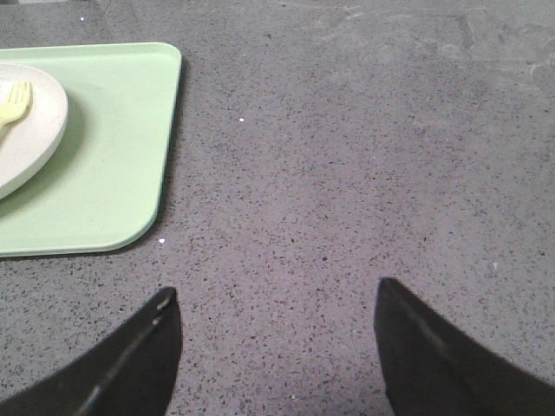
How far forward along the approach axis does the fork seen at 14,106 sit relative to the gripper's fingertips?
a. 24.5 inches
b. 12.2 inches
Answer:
b. 12.2 inches
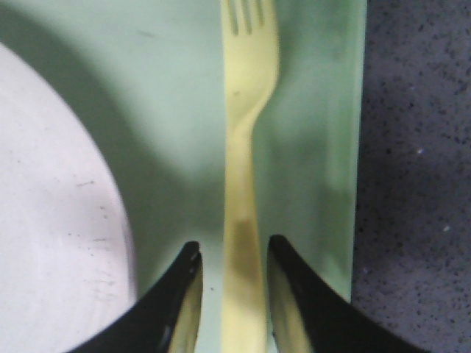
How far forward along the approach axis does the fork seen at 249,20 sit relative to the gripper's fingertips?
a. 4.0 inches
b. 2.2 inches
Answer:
b. 2.2 inches
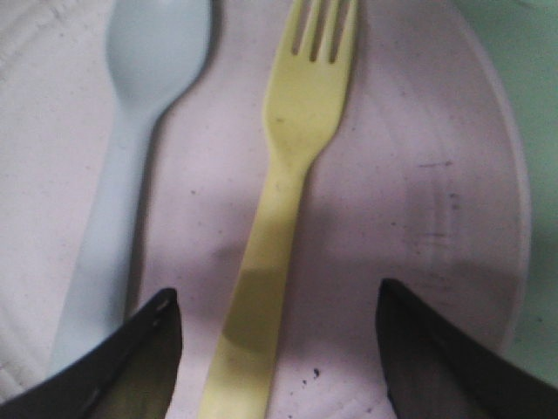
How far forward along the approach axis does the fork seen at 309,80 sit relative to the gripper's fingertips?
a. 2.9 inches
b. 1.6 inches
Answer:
b. 1.6 inches
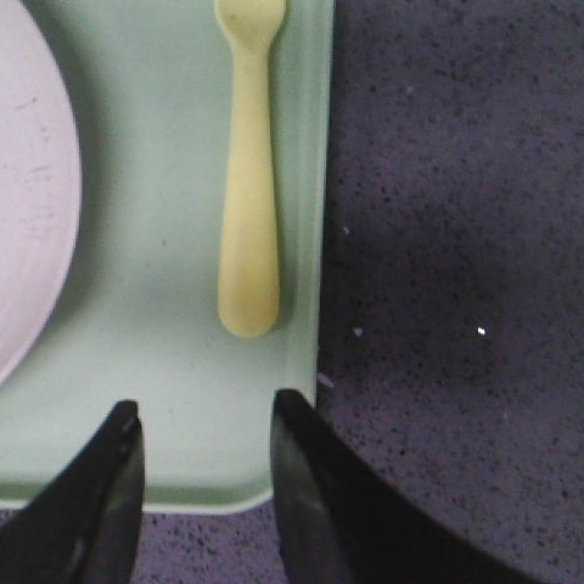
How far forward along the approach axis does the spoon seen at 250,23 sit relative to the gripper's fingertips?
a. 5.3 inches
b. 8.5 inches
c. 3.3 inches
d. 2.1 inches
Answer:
a. 5.3 inches
